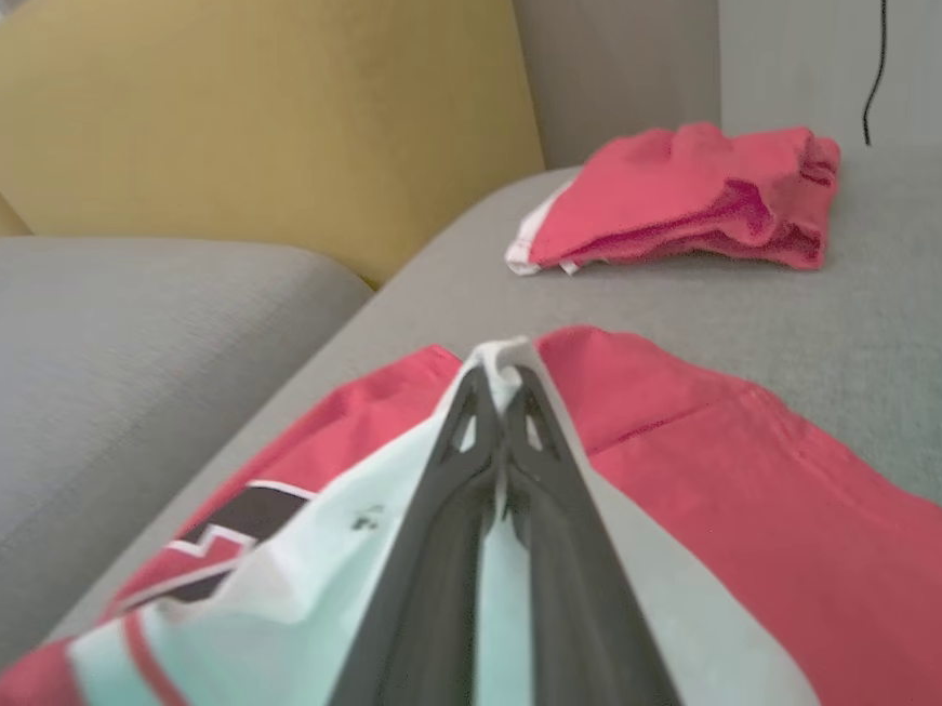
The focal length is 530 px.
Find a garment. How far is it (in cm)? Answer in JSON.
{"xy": [673, 194], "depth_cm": 26.2}
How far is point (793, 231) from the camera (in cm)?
26.1
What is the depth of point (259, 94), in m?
0.52
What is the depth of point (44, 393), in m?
0.41
